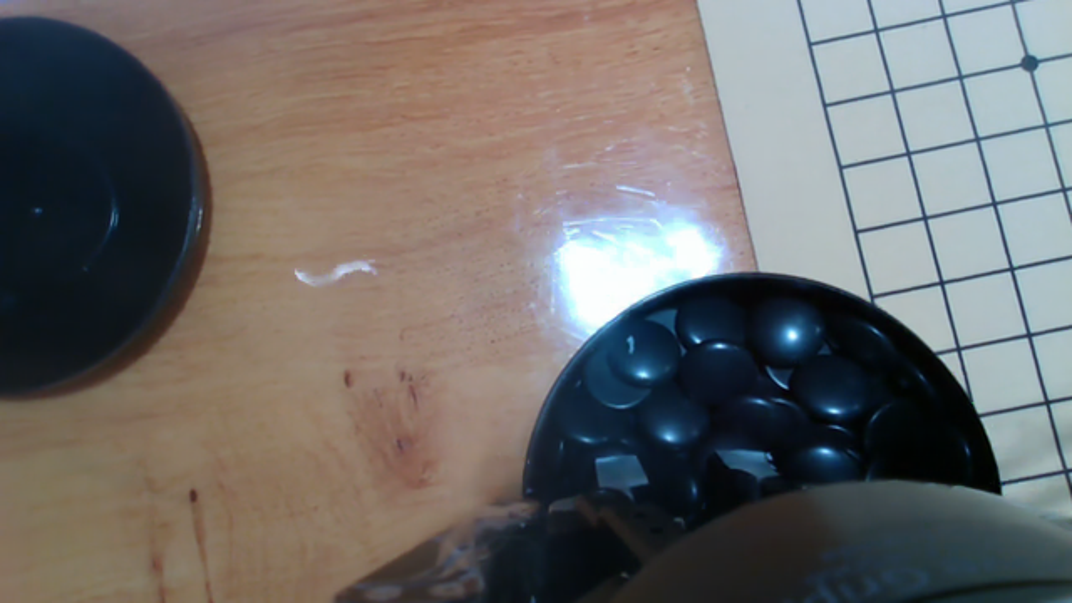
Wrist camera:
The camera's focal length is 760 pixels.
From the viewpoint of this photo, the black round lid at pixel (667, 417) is 22.3 cm away.
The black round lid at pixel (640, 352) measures 2.2 cm across.
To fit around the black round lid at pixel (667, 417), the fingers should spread 1.9 cm.
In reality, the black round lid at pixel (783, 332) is 2.1 cm wide.
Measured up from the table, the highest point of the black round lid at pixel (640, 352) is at 3.8 cm.
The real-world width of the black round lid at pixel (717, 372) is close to 2.1 cm.
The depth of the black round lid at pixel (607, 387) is 22.3 cm.
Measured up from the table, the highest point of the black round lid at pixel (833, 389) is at 3.7 cm.
